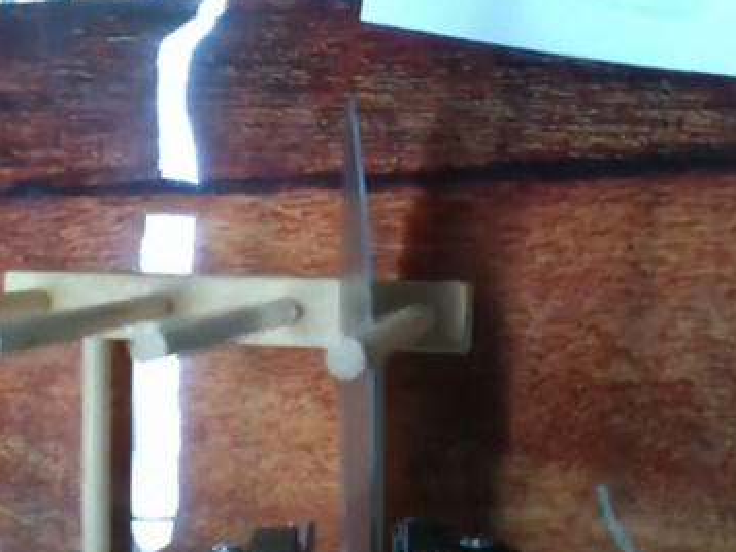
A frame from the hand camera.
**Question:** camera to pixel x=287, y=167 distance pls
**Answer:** The depth is 30.4 centimetres.

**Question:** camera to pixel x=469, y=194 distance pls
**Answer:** The depth is 28.9 centimetres.

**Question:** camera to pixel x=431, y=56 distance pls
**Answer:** The depth is 29.1 centimetres.

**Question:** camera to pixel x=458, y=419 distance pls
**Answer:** The depth is 29.2 centimetres.

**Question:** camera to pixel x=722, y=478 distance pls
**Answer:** The depth is 27.3 centimetres.

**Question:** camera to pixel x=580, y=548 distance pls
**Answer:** The depth is 28.3 centimetres.

